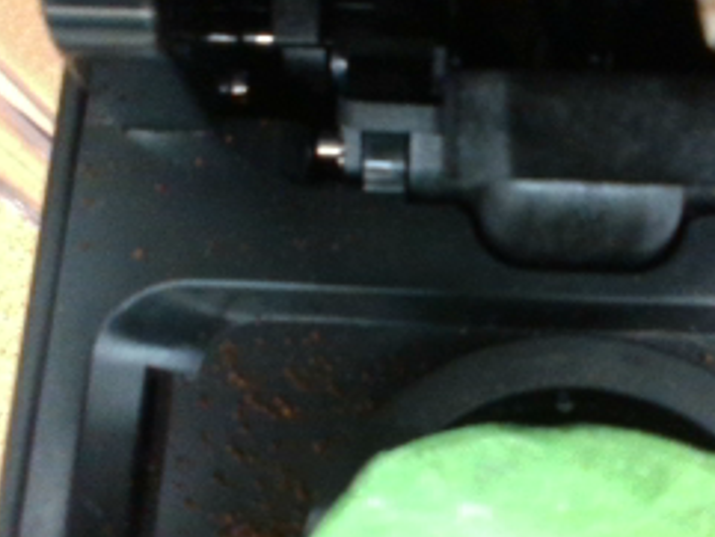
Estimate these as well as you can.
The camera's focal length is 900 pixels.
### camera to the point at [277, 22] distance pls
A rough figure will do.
11 cm

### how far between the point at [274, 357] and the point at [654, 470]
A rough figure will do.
5 cm

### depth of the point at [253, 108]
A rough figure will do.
11 cm

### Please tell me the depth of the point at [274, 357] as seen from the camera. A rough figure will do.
11 cm

